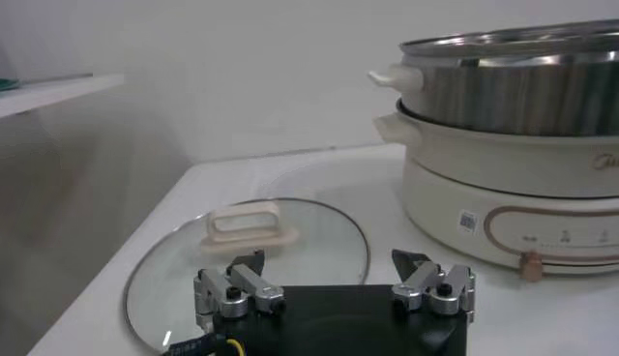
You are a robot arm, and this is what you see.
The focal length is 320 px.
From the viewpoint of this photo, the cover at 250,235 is 14.5 in away.
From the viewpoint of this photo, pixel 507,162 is 10.8 in away.
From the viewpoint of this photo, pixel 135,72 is 25.4 in away.
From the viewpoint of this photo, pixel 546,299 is 11.3 in away.
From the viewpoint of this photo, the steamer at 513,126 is 10.2 in away.
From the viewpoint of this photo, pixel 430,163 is 13.4 in away.
